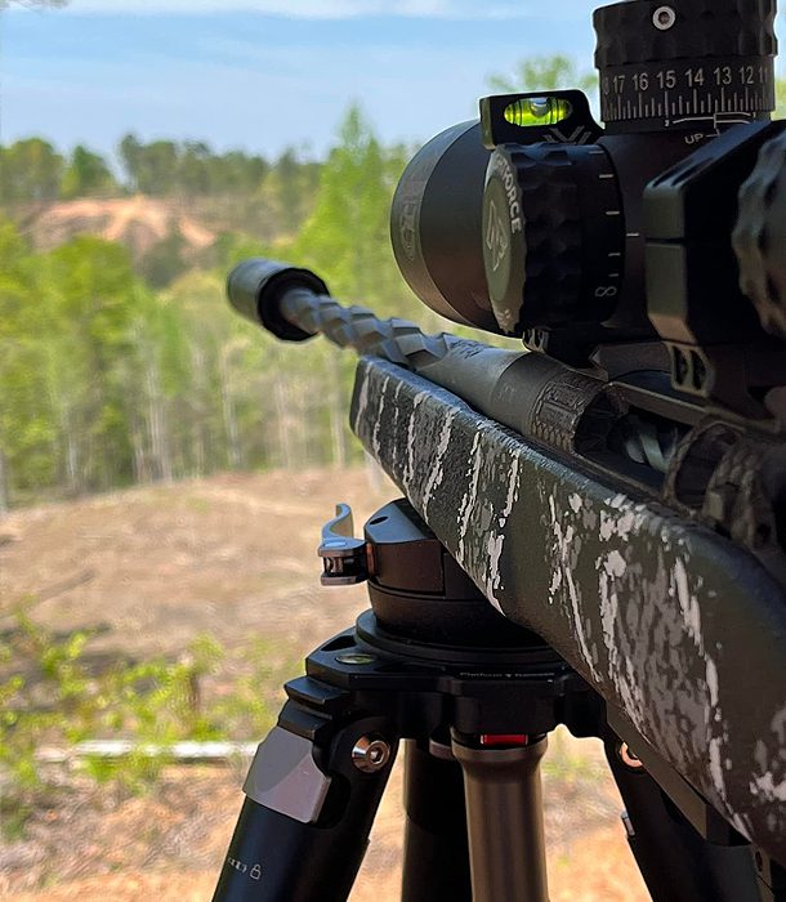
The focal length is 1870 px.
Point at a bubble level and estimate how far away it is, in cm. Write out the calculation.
Location: (537, 111)
Edges: (505, 114), (572, 108)
Span in the image = √((572 - 505)² + (114 - 108)²) = 67 px
Real span ≈ 1.5 cm
Distance = focal length · real span / span in the image = 1870 · 1.5 / 67 = 41.9 cm
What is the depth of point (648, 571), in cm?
35.6
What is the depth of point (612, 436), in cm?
40.6
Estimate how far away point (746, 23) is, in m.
0.410
